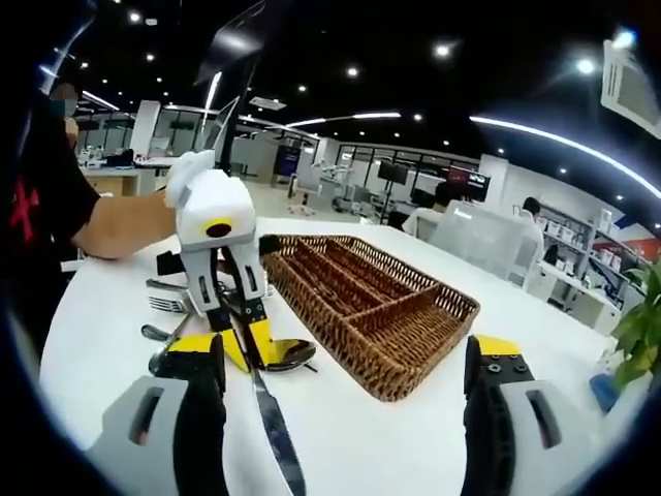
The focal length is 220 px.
the basket at pixel (x=360, y=300) distance from viewpoint	308 millimetres
the knife at pixel (x=273, y=423) distance from viewpoint	127 millimetres
the point at (x=317, y=148) distance from viewpoint	5426 millimetres
the point at (x=163, y=293) distance from viewpoint	221 millimetres
the point at (x=252, y=412) distance from viewpoint	130 millimetres
the point at (x=400, y=141) distance from viewpoint	5199 millimetres
the point at (x=266, y=262) camera distance	361 millimetres
